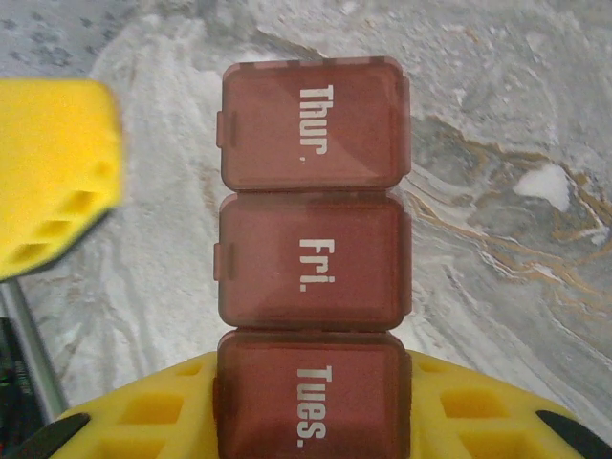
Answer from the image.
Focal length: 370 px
Note to self: check how much farther pixel (114, 275) is from the camera than the pill organizer strip at (311, 205). In cm, please. 23.5 cm
Note to self: check how much farther pixel (417, 258) is from the camera than pixel (278, 234). In cm, please. 10.2 cm
Note to self: check how much farther pixel (439, 152) is from the camera than pixel (230, 280). In cm, please. 11.1 cm
is pixel (543, 98) closer than 40 cm to the camera
Reply YES or NO. YES
what depth is pixel (503, 86) at
In cm, please. 18.0 cm
